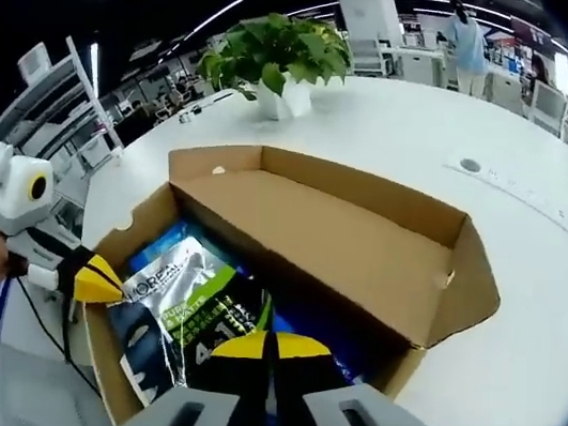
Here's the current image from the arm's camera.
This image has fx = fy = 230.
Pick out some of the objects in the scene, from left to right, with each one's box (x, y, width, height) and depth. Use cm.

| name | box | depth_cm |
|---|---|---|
| open cardboard box | [87, 146, 413, 279] | 13.6 |
| blue plastic package | [129, 220, 59, 53] | 27.4 |
| gray chair | [154, 101, 17, 23] | 438.7 |
| green potted plant | [198, 14, 153, 106] | 38.9 |
| blue plastic package | [273, 299, 106, 85] | 12.1 |
| gray chair | [349, 40, 37, 37] | 207.9 |

